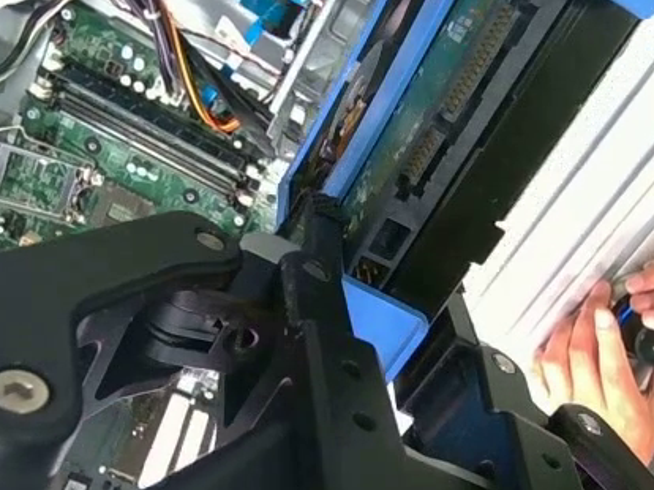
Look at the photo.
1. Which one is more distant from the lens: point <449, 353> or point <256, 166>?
point <256, 166>
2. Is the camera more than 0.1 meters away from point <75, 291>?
no
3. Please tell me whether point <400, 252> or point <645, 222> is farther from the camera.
point <645, 222>
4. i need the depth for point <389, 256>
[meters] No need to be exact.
0.13 meters
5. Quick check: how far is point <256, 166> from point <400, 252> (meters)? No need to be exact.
0.32 meters
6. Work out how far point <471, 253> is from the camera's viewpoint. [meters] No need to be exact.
0.13 meters
